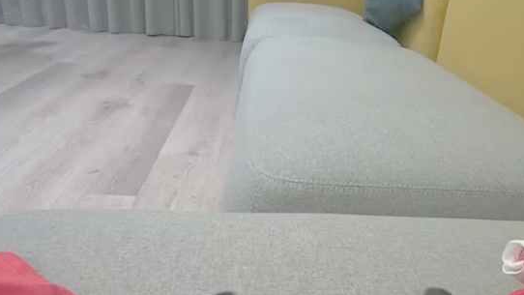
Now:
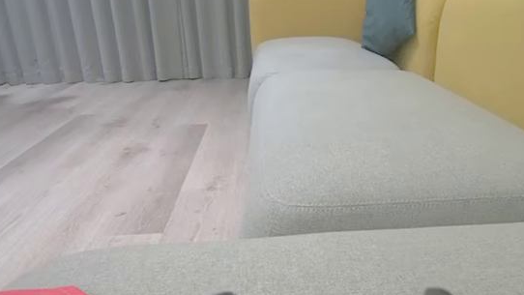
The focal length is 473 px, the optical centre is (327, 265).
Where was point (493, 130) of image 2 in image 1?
[499, 119]
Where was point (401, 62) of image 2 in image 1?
[404, 39]
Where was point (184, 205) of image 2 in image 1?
[162, 168]
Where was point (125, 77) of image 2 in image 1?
[111, 28]
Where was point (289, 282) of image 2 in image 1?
[271, 269]
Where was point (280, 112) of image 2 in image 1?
[274, 77]
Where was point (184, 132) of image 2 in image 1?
[169, 92]
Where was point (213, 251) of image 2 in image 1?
[185, 224]
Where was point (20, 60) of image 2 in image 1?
out of view
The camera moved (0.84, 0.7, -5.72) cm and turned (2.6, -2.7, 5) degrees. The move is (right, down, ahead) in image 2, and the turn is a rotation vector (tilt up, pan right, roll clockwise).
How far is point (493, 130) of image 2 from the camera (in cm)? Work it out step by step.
Match in image 1: (499, 119)
Lens distortion: small
Corrected for the turn = (499, 119) rotated by (-2.6, 2.7, -5) degrees = (509, 124)
Shift in x = 509 - 493 = 16 px
Pixels from centre = 509 - 327 = 182 px
Depth = (focal length · move right - pixels from centre · move ahead) / shift = (473 · 0.84 - 182 · (-5.72)) / 16 = (397.32 - (-1041.04)) / 16 = 1438.36 / 16 = 89.9 cm
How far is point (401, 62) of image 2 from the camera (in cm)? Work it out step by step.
Match in image 1: (404, 39)
Lens distortion: small
Corrected for the turn = (404, 39) rotated by (-2.6, 2.7, -5) degrees = (406, 56)
Shift in y = 56 - 62 = -6 px, too small to triangulate
Estimated depth ≈ 190.7 cm
